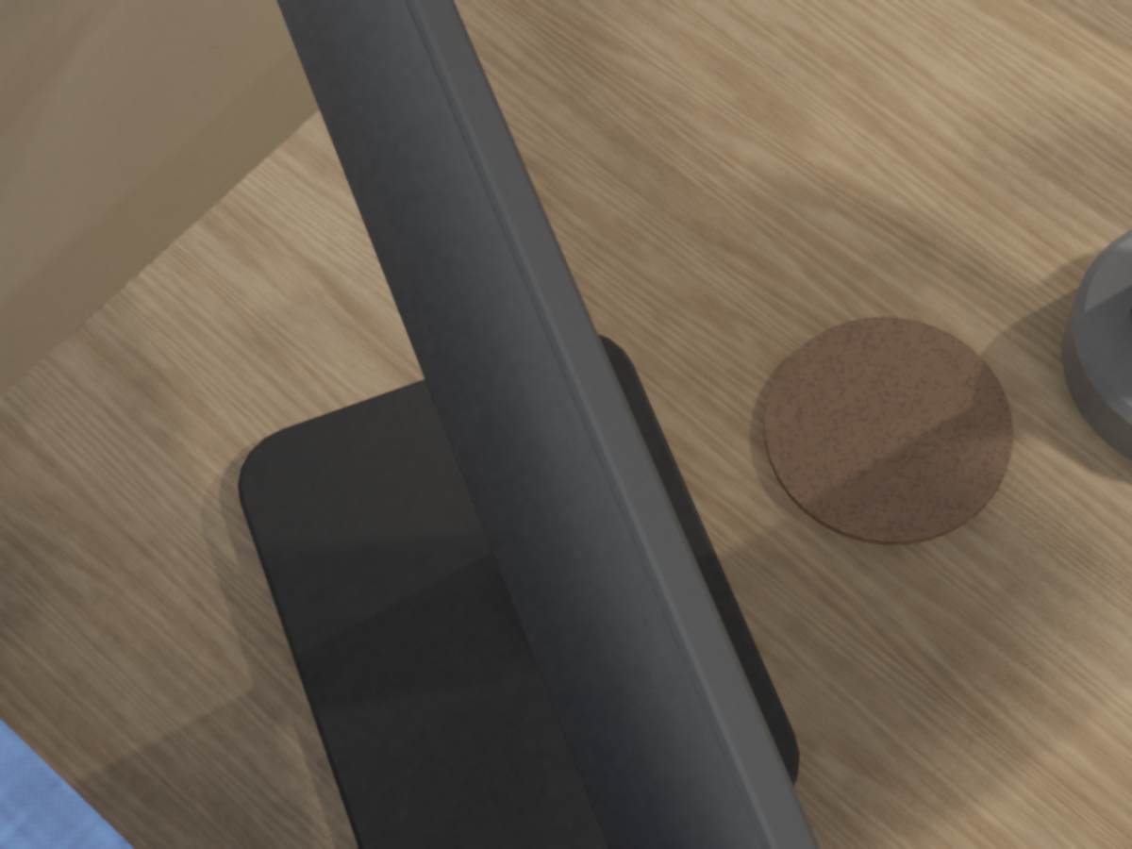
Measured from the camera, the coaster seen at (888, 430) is 925 millimeters away.
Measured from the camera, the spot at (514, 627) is 889 millimeters away.
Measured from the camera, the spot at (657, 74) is 1006 millimeters away.
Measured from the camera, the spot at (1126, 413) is 894 millimeters away.
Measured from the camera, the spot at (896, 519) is 909 millimeters away.
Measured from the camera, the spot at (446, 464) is 919 millimeters away.
